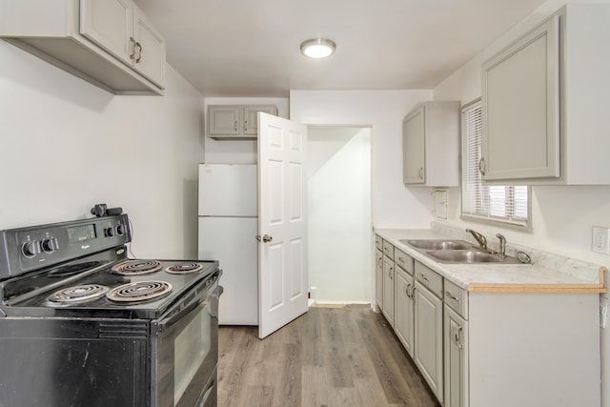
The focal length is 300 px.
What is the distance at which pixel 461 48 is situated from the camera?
2.35 m

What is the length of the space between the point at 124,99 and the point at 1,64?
802 mm

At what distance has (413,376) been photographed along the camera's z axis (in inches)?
84.7

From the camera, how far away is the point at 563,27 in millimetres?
1263

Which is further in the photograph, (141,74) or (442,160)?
(442,160)

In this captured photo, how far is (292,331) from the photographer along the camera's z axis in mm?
2869

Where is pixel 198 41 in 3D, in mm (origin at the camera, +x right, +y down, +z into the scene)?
(-781, -1191, 2213)

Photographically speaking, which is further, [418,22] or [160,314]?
[418,22]

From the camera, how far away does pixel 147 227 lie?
7.36 feet

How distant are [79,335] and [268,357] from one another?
5.69 ft

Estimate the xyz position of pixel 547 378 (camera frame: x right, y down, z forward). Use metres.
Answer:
(1.14, 0.83, 1.42)

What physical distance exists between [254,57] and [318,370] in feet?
8.23

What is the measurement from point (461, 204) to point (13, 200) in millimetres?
2984

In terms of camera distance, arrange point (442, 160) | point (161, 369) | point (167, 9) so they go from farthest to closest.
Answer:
point (442, 160) → point (167, 9) → point (161, 369)

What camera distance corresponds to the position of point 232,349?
100 inches

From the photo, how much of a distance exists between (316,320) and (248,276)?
34.0 inches

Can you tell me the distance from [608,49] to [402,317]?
1.97m

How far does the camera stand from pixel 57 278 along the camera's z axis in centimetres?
121

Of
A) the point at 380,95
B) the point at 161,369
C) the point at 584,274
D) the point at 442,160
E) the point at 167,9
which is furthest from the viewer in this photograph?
the point at 380,95

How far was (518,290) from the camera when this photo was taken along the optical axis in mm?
1412

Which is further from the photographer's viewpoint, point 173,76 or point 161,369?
point 173,76

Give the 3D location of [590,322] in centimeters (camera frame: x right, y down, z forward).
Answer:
(134, 56, 141)

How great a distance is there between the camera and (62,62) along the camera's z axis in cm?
140
